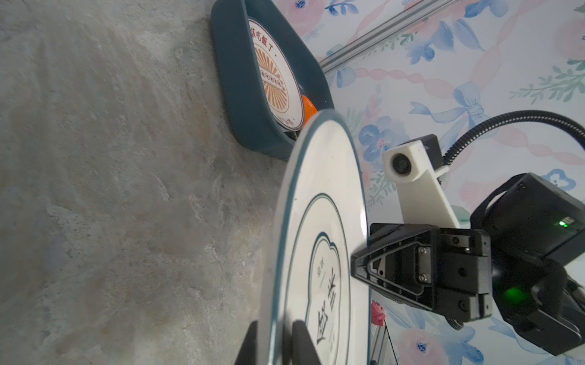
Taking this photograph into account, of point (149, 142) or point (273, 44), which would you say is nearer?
point (149, 142)

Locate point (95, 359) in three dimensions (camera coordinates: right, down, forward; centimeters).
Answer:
(-12.1, 10.2, 14.6)

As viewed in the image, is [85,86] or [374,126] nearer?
[85,86]

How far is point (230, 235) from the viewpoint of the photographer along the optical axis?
11.12 inches

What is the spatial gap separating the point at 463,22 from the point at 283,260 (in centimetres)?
85.2

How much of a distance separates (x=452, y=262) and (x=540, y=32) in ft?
2.34

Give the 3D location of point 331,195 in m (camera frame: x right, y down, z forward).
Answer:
(0.023, 0.008, 0.152)

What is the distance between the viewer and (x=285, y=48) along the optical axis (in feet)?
1.67

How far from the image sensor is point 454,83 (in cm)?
68.4

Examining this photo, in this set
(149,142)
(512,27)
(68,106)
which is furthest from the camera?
(512,27)

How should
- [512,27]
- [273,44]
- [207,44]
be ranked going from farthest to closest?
1. [512,27]
2. [273,44]
3. [207,44]

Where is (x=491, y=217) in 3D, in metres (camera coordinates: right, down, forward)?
(0.185, 0.031, 0.242)

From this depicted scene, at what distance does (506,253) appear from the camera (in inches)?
9.34

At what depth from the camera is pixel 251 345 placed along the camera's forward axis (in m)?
0.08

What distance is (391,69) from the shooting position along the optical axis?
0.75 metres

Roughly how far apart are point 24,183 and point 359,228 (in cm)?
22.5

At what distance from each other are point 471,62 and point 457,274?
0.67 meters

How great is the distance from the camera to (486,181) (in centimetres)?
65.5

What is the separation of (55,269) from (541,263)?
0.37 meters

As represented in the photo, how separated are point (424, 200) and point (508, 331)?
26.03 inches

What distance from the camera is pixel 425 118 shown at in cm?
71.2

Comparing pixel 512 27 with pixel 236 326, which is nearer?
pixel 236 326

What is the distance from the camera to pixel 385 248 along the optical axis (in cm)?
20.9
